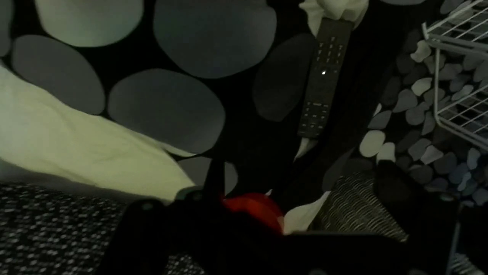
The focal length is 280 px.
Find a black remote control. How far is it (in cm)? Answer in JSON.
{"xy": [336, 29], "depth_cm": 34.6}
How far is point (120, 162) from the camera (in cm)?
44.5
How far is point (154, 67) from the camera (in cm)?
28.7
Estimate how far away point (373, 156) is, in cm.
56.6
